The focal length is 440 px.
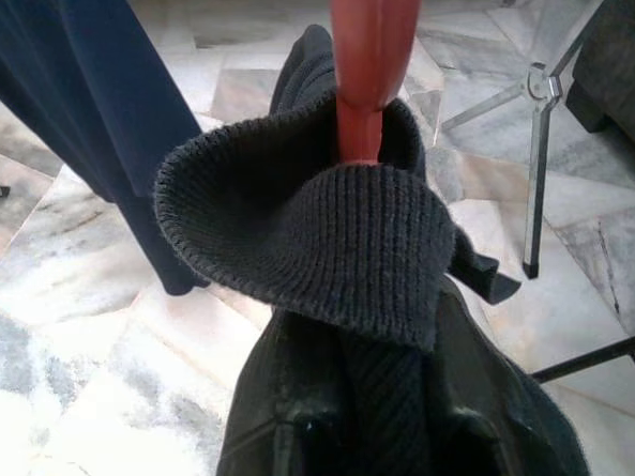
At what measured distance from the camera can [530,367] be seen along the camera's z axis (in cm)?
80.0

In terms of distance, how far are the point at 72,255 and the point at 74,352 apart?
0.701ft

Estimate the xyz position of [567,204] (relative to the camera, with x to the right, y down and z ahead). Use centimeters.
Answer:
(58.6, -7.8, 100.5)

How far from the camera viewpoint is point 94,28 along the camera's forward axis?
0.287 meters

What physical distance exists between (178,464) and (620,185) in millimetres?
1132

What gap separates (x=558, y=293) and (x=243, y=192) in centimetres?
96.1

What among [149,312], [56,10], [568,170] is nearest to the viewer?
[56,10]

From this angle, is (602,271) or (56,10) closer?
(56,10)

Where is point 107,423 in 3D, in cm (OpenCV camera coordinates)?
(-35.2, 31.1, 73.3)

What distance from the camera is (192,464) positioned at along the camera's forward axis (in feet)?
2.308

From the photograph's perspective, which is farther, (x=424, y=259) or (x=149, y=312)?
(x=149, y=312)

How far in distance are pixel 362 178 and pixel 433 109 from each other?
120.2 cm

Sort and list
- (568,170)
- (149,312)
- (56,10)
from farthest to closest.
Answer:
(568,170) → (149,312) → (56,10)

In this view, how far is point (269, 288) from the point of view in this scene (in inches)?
2.45

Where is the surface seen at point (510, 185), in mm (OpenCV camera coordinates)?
(462, -126, 1030)

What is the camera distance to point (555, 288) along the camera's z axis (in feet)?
2.914

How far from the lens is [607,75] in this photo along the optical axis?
1010 millimetres

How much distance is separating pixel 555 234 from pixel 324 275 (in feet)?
3.429

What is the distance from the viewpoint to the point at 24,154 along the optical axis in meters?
1.046

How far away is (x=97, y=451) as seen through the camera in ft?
2.330

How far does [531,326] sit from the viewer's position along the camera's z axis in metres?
0.842

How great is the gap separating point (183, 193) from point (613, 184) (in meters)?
1.230

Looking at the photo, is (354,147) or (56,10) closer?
(354,147)
